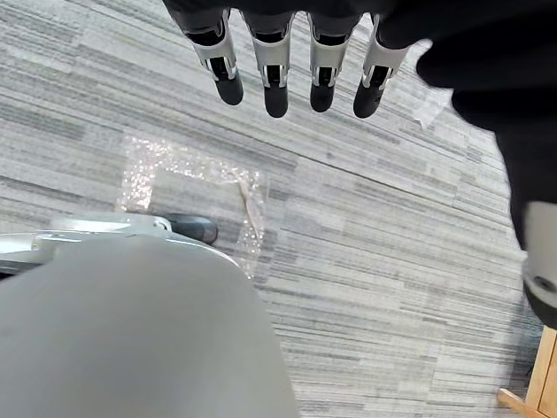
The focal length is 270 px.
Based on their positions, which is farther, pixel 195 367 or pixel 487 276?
pixel 487 276

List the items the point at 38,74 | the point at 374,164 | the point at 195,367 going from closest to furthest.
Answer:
the point at 195,367 < the point at 38,74 < the point at 374,164

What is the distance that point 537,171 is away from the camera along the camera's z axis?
93 millimetres

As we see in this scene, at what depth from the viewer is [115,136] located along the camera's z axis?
1.696ft

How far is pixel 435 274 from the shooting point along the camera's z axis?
0.701 metres

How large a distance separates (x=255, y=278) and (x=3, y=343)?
487 mm

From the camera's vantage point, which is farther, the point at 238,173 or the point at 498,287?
the point at 498,287

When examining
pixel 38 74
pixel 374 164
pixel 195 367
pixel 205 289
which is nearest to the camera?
pixel 195 367

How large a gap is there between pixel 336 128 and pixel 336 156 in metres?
0.065

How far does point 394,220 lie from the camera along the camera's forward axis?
0.670 meters

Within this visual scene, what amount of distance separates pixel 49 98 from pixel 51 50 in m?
0.088

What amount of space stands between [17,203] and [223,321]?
1.798 feet

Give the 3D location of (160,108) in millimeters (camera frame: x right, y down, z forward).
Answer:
(-229, -195, 538)

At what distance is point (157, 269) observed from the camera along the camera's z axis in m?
0.160

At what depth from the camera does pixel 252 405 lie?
0.337ft

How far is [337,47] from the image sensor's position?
0.108m

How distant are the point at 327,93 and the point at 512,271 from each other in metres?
0.960

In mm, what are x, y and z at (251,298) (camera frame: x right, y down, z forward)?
(-19, 62, 187)

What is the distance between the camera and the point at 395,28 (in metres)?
0.070

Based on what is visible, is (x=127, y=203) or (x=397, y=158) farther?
(x=397, y=158)

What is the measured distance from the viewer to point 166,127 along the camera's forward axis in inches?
21.20

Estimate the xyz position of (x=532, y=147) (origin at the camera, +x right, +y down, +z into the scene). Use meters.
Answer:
(0.085, -0.021, 0.088)

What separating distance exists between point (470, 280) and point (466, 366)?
23.7 centimetres
